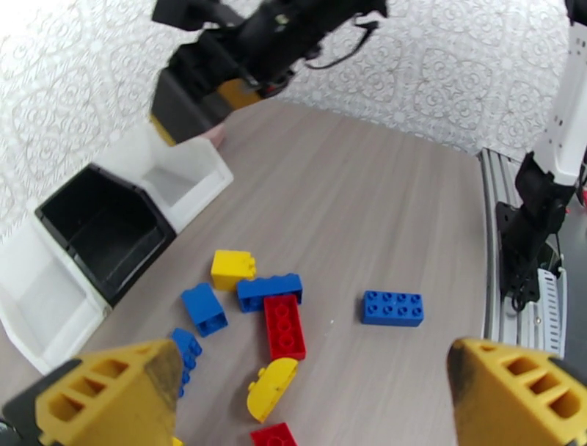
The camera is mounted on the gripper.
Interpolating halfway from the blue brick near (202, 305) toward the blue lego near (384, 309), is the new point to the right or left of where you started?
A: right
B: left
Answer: A
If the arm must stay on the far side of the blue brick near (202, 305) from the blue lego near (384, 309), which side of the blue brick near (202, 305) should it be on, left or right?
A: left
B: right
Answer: A
